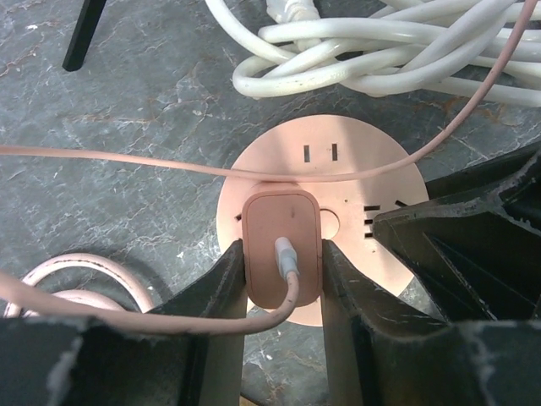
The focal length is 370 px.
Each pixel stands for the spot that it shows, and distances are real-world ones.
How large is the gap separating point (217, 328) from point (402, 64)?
0.402 feet

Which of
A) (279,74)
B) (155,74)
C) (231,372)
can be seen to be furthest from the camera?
(155,74)

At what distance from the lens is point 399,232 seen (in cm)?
14.7

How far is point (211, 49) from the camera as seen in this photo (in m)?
0.194

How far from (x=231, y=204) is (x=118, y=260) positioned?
0.083m

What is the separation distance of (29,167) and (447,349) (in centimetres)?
23.1

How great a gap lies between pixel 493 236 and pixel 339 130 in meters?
0.082

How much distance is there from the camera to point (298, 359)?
208mm

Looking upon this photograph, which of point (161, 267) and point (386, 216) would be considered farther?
point (161, 267)

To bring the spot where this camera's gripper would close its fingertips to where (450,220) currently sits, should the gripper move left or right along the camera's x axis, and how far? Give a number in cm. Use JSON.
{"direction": "right", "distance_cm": 5.3}

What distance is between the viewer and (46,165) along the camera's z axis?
0.207 m

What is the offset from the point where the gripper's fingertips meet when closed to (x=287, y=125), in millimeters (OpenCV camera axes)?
(2, -54, 14)

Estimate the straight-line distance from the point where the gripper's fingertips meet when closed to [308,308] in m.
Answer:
0.044

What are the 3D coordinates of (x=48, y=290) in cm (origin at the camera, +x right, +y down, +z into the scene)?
(-12.7, 5.0, 21.5)

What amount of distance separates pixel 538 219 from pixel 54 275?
0.756ft

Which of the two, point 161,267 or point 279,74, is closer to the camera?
point 279,74

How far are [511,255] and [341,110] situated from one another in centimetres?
11.7

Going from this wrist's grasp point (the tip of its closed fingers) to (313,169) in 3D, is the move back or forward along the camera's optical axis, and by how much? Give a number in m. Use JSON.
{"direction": "forward", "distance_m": 0.018}

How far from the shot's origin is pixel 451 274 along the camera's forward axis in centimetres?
12.4

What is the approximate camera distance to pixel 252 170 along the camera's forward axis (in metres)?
0.168

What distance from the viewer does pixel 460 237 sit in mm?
116

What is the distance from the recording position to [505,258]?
0.334 ft

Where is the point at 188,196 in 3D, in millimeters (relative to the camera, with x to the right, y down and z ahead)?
(-44, -3, 203)

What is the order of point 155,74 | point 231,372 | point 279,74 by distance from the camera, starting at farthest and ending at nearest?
point 155,74 > point 279,74 > point 231,372

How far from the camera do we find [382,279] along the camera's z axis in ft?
0.560

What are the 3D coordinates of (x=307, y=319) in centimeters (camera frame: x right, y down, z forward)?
(1.8, 5.7, 17.7)

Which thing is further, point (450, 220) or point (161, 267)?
point (161, 267)
